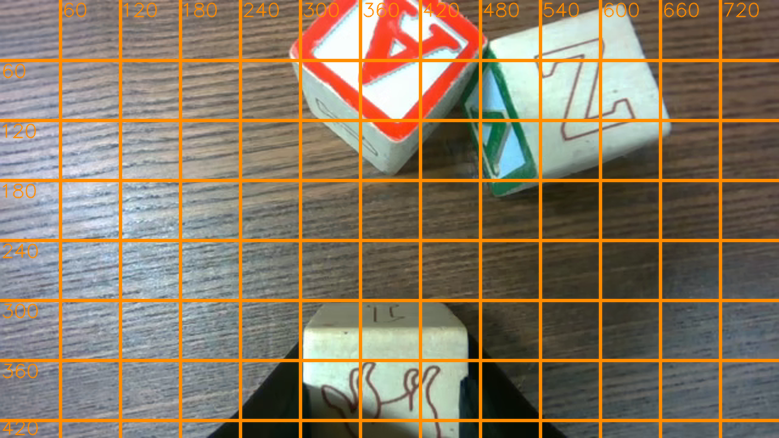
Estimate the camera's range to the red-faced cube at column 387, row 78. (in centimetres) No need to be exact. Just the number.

8

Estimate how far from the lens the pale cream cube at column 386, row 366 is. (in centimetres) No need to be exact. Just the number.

7

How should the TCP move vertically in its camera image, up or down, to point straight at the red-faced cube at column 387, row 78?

up

